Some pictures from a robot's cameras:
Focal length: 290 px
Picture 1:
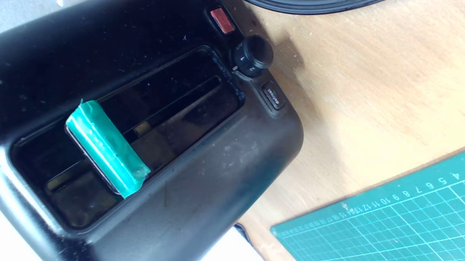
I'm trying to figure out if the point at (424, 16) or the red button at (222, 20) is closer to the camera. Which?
the point at (424, 16)

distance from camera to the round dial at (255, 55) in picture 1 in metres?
0.236 m

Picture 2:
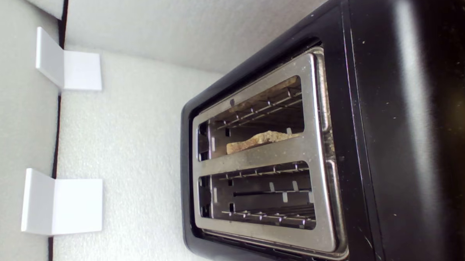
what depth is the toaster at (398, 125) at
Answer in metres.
0.157 m

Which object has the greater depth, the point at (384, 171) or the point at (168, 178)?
the point at (168, 178)

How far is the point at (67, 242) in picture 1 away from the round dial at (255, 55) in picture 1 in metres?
0.180 m

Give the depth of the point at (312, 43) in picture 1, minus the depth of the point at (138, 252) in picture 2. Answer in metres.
-0.125 m

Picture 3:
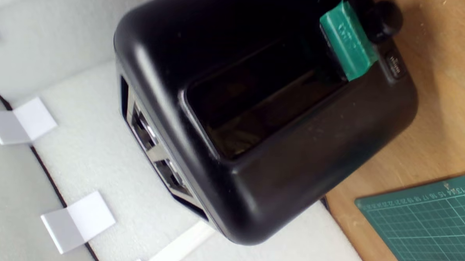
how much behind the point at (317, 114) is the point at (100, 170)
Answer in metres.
0.311 m

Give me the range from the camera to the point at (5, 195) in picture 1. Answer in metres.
0.153 m

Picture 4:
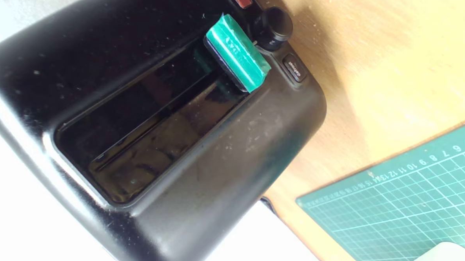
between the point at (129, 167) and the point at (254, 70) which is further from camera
the point at (254, 70)

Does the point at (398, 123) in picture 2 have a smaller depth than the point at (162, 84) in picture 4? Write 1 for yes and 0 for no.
1

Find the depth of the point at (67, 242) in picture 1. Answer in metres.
0.156 m

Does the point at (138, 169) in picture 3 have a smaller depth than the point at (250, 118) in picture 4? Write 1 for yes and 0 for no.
0

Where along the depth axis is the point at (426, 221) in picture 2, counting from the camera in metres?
0.142 m

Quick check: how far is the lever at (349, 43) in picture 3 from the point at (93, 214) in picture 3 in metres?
0.485 m

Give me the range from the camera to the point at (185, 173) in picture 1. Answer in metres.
0.196 m

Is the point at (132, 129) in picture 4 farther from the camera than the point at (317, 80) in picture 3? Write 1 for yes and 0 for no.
0

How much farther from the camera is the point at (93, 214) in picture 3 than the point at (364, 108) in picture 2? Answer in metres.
0.333 m

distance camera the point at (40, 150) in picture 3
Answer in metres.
0.526 m

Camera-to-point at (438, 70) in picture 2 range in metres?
0.150 m

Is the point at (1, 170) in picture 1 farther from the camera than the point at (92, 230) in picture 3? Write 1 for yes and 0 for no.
0

